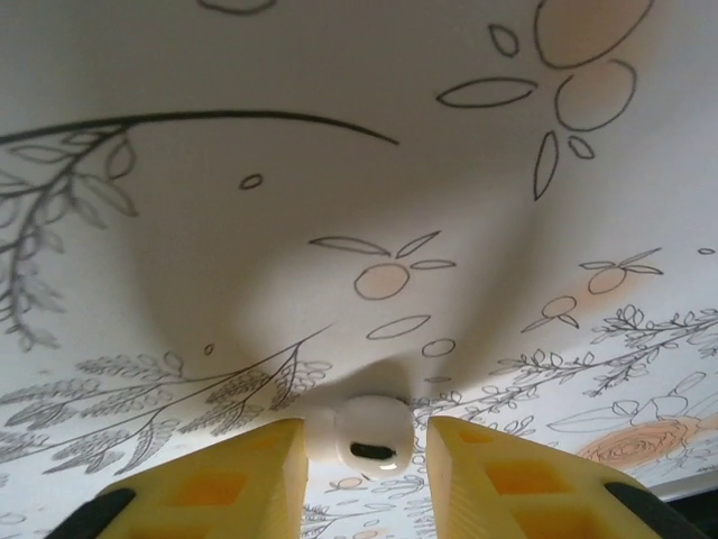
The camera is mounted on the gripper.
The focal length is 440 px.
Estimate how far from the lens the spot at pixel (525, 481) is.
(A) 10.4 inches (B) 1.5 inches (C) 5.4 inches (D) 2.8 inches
D
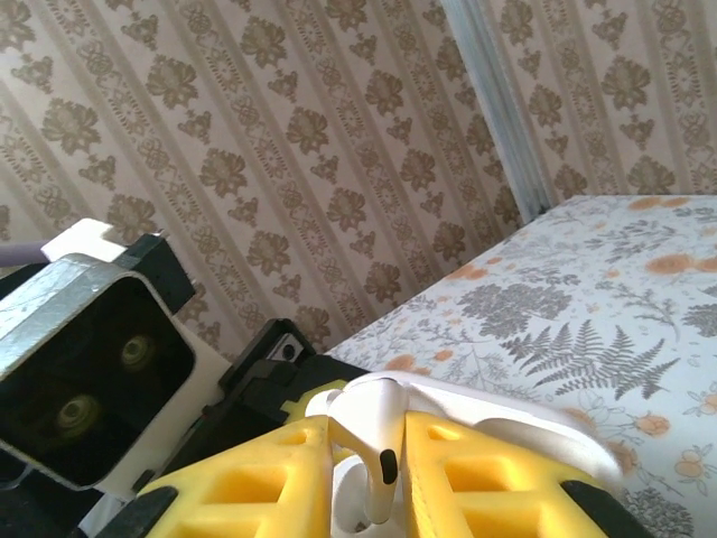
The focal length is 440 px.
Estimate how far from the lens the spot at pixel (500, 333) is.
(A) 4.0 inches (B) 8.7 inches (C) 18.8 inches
C
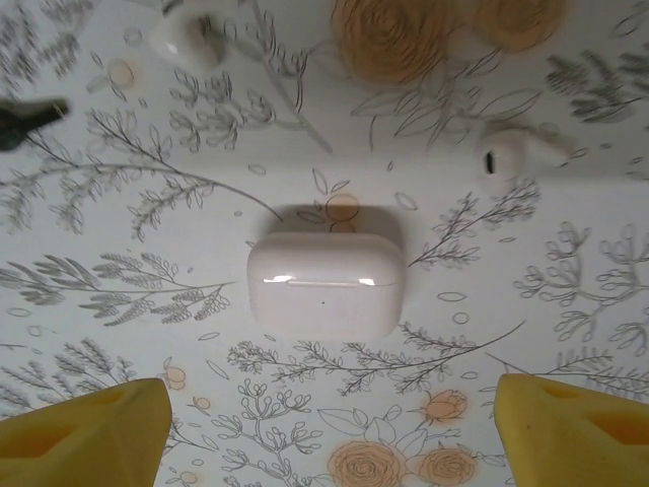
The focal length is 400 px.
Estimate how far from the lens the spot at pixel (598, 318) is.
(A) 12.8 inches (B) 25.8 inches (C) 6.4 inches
C
